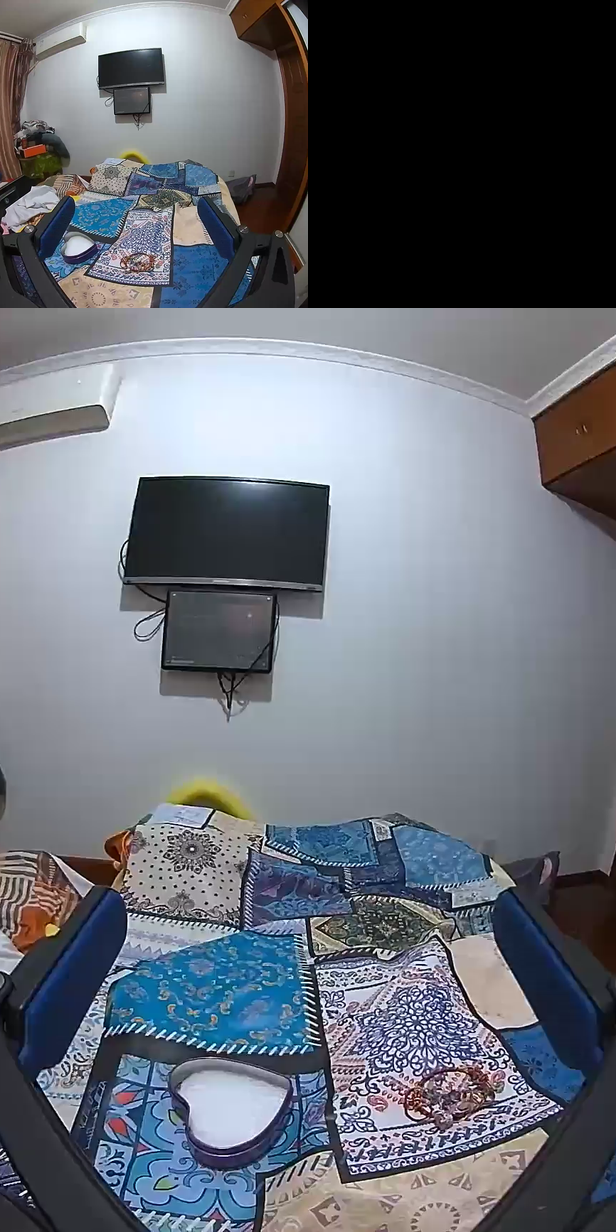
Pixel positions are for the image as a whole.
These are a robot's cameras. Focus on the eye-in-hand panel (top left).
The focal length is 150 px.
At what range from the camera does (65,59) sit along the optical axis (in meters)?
1.433

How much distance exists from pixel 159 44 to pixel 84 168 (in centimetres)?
181.8

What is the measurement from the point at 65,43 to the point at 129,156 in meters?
1.807

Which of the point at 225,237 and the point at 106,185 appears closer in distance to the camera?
the point at 225,237

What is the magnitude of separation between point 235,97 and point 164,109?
2.940 ft

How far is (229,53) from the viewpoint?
1345mm

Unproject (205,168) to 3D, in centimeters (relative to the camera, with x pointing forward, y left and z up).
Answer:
(93.9, -34.4, -9.6)

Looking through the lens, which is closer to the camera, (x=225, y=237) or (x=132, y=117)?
(x=225, y=237)

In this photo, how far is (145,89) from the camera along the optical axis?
1.451 meters

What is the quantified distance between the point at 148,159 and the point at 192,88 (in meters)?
0.976

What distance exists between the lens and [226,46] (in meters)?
1.321

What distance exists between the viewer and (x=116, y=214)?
484mm

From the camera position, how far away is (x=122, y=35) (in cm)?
134.9

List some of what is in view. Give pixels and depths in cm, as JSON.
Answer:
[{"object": "quilt", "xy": [194, 266], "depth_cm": 24.4}, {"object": "jewelry", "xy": [137, 261], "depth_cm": 26.7}]

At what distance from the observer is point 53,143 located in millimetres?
1477

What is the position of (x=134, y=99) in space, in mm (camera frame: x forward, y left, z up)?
(1482, 195, 578)

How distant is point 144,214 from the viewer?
1.578ft

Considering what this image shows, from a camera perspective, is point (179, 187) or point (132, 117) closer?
point (179, 187)
